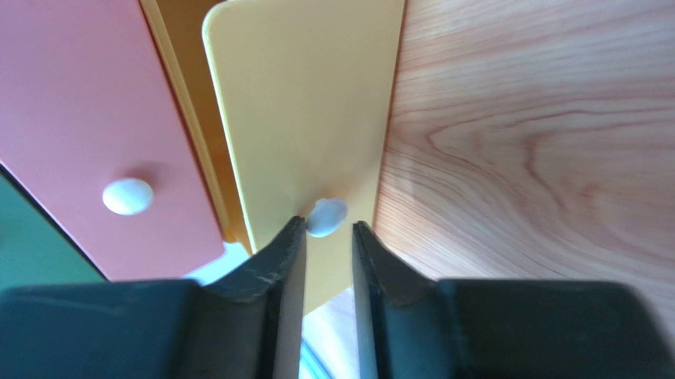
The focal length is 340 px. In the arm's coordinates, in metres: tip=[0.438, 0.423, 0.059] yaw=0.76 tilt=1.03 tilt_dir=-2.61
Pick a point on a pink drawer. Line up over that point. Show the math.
Pink drawer: at (92, 132)
Spot straight below the gripper: (331, 227)
Offset right in the picture ≈ -0.077 m
Offset up in the picture ≈ 0.035 m
Picture right, in the arm's axes = (cos(yaw), sin(yaw)) = (cos(0.76), sin(0.76)) = (0.725, 0.689)
Picture up, in the arm's axes = (-sin(yaw), cos(yaw)) = (-0.689, 0.725)
Move = offset right × picture right + offset up × picture up = -0.077 × (0.725, 0.689) + 0.035 × (-0.689, 0.725) = (-0.080, -0.028) m
Goal = tip + move = (0.438, 0.423) + (-0.080, -0.028) = (0.358, 0.395) m
Distance to move = √((-0.080)² + (-0.028)²) = 0.085 m
Already lined up (within 0.02 m)? 0.085 ≥ 0.02, so no
